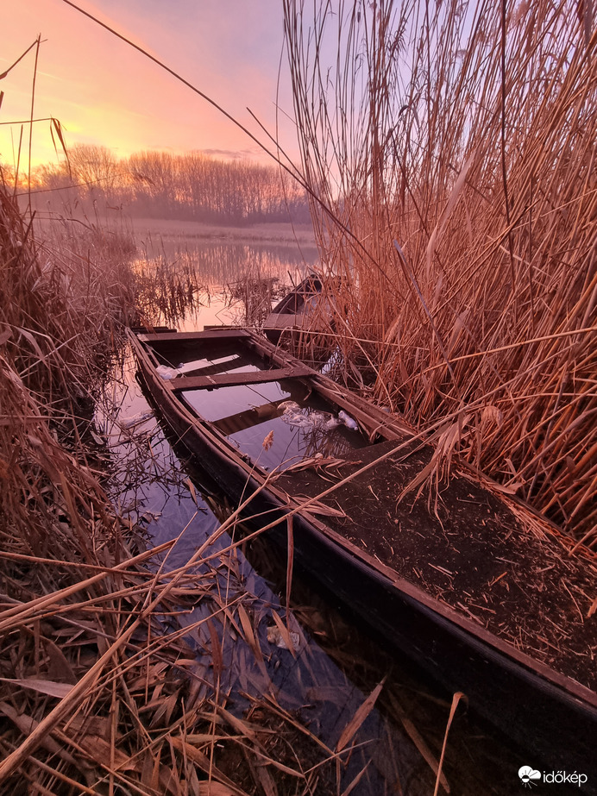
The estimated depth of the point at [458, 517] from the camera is 1.9 m.
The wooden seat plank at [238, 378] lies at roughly 3.0 m from the camera.
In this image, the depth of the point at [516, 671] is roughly 1.4 m.
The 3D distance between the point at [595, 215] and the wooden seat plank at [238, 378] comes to 2.2 m.
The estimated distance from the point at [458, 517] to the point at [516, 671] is 0.6 m.
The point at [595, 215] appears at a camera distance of 1.7 m.
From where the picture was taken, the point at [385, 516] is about 1.9 m away.
